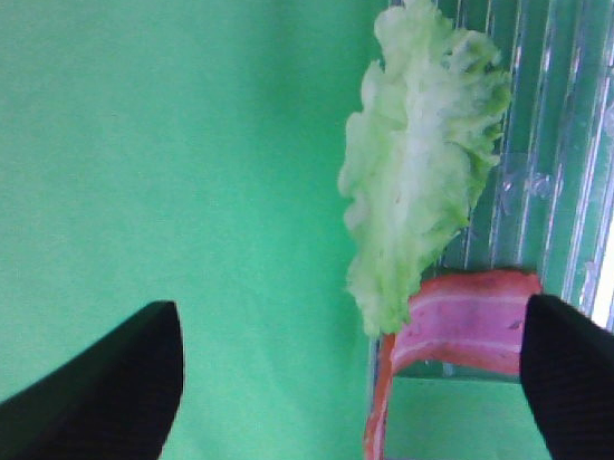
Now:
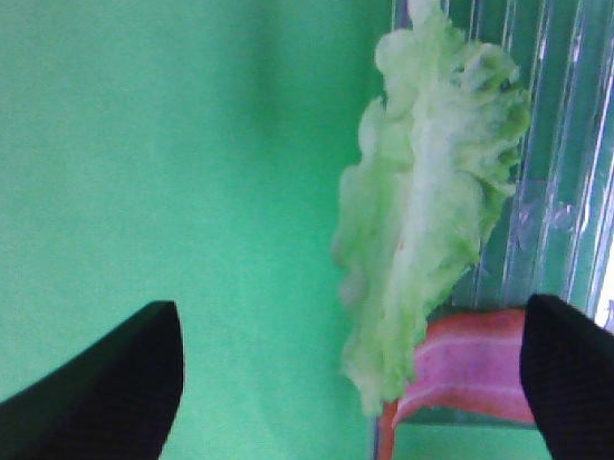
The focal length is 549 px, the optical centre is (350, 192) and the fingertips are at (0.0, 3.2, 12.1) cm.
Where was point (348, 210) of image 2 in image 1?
[353, 149]
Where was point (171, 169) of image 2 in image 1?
[192, 143]
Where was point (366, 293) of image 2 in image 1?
[368, 224]
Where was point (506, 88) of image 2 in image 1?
[489, 70]
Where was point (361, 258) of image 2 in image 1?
[364, 192]
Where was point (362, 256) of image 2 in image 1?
[365, 190]
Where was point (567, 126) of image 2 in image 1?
[544, 104]
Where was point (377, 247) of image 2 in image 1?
[378, 189]
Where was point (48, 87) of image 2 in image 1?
[84, 70]
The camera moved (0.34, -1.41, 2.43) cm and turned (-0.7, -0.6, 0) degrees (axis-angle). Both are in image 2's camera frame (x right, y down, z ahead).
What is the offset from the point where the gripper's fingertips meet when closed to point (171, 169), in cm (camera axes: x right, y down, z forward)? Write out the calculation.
Same point in image 1: (192, 143)
Lens distortion: small
Corrected for the turn = (192, 143) rotated by (0.7, 0.6, 0) degrees = (198, 136)
Parallax in y = 136 - 169 = -33 px
Pixels from centre = 136 - 192 = -56 px
Depth = (focal length * move down - pixels from centre * move ahead) / parallax = (549 * (-1.41) - (-56) * 2.43) / (-33) = (-774.09 - (-136.08)) / (-33) = -638.01 / (-33) = 19.3 cm
Right of the camera = (x - centre x) * depth / focal length = (171 - 350) * 19.3 / 549 = -6.3 cm
Down from the camera = (y - centre y) * depth / focal length = (169 - 192) * 19.3 / 549 = -0.8 cm
From the fingertips = (right, down, depth) - fingertips = (-6.3, -0.8, 19.3) - (0.0, 3.2, 12.1) = (-6.3, -4.0, 7.2) cm
Is that point where the fingertips would close? no
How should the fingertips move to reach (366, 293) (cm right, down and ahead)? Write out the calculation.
Same point in image 1: (368, 224)
Lens distortion: small
Corrected for the turn = (368, 224) rotated by (0.7, 0.6, 0) degrees = (374, 217)
Parallax in y = 217 - 293 = -76 px
Pixels from centre = 217 - 192 = 25 px
Depth = (focal length * move down - pixels from centre * move ahead) / parallax = (549 * (-1.41) - 25 * 2.43) / (-76) = (-774.09 - 60.75) / (-76) = -834.84 / (-76) = 11.0 cm
Right of the camera = (x - centre x) * depth / focal length = (366 - 350) * 11.0 / 549 = 0.3 cm
Down from the camera = (y - centre y) * depth / focal length = (293 - 192) * 11.0 / 549 = 2.0 cm
From the fingertips = (right, down, depth) - fingertips = (0.3, 2.0, 11.0) - (0.0, 3.2, 12.1) = (0.3, -1.2, -1.1) cm
Is that point where the fingertips would close? maybe
